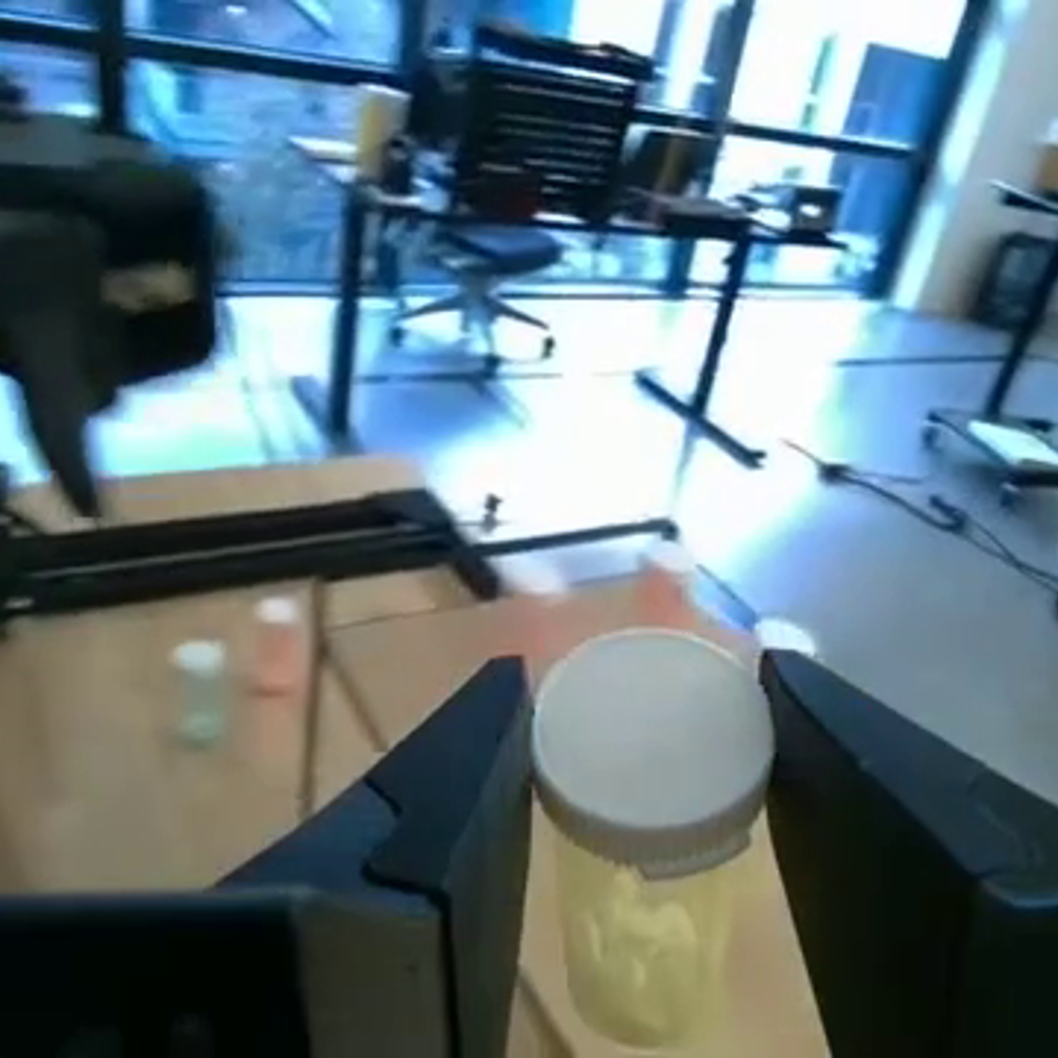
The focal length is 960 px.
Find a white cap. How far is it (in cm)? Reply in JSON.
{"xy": [650, 730], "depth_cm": 9.6}
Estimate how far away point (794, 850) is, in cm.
8.9
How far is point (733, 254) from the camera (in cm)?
329.3
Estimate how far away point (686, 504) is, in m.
2.930
